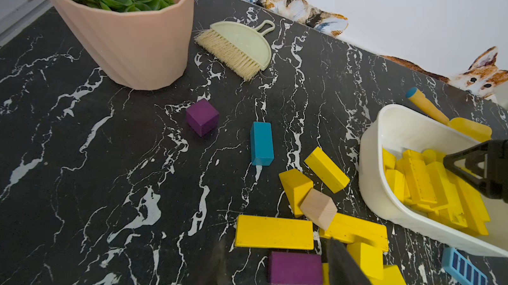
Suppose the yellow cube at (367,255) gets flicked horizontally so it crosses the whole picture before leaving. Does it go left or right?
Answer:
Left.
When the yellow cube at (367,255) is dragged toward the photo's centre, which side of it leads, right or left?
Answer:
Left.
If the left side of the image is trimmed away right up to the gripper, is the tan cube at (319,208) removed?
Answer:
No.
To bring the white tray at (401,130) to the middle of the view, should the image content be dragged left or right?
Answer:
Left.
